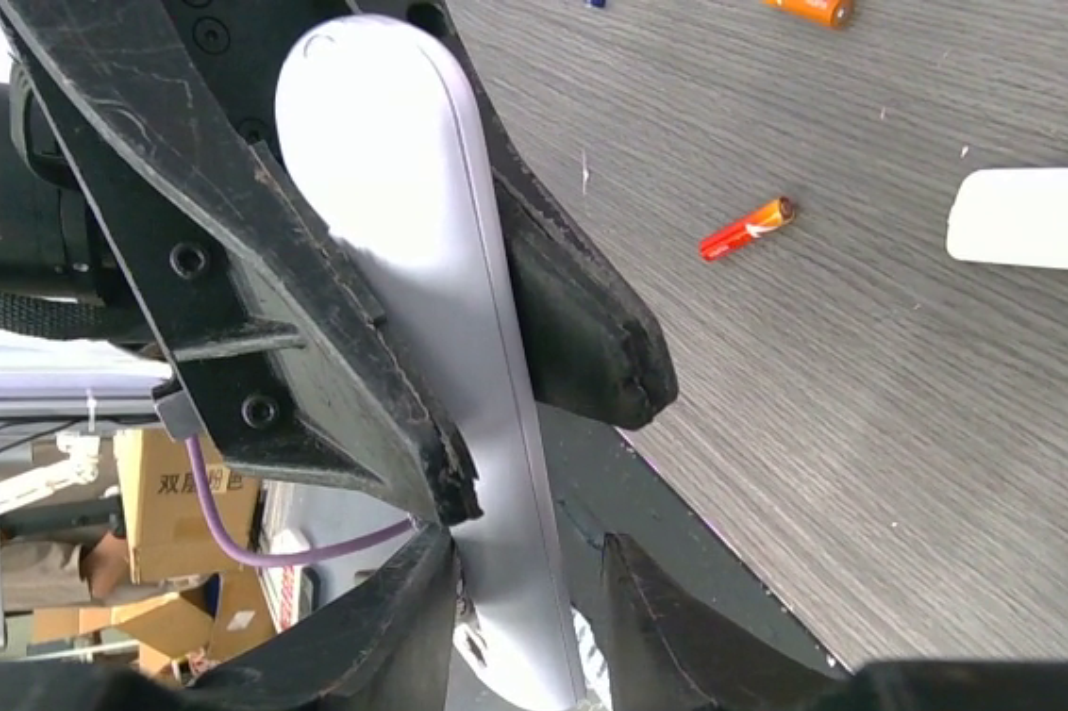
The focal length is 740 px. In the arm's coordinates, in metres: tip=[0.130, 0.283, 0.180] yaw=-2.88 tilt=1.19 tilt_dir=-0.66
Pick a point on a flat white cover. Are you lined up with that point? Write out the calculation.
Flat white cover: at (1050, 217)
Where the gripper would land if lowered vertically: (951, 498)
Error right in the picture: about 0.029 m
Error up in the picture: about 0.084 m
Picture right, in the arm's axes = (cos(yaw), sin(yaw)) = (cos(-2.88), sin(-2.88)) = (-0.966, -0.259)
Picture up, in the arm's axes = (-sin(yaw), cos(yaw)) = (0.259, -0.966)
Move = error right * picture right + error up * picture up = 0.029 * (-0.966, -0.259) + 0.084 * (0.259, -0.966) = (-0.006, -0.089) m
Goal = tip + move = (0.130, 0.283) + (-0.006, -0.089) = (0.124, 0.194) m
Length of the move = sqrt((-0.006)^2 + (-0.089)^2) = 0.089 m
Lined up (within 0.02 m)? 0.089 >= 0.02, so no
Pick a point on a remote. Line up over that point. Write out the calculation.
Remote: at (417, 208)
Where the gripper would land if lowered vertically: (951, 498)
Error right in the picture: about 0.037 m, ignoring height (the point only appears left of the landing spot because of the viewpoint)
Error up in the picture: about 0.051 m
Picture right, in the arm's axes = (cos(yaw), sin(yaw)) = (cos(-2.88), sin(-2.88)) = (-0.966, -0.259)
Picture up, in the arm's axes = (-sin(yaw), cos(yaw)) = (0.259, -0.966)
Move = error right * picture right + error up * picture up = 0.037 * (-0.966, -0.259) + 0.051 * (0.259, -0.966) = (-0.023, -0.059) m
Goal = tip + move = (0.130, 0.283) + (-0.023, -0.059) = (0.107, 0.224) m
Length of the move = sqrt((-0.023)^2 + (-0.059)^2) = 0.063 m
Lined up already (within 0.02 m)? 0.063 >= 0.02, so no
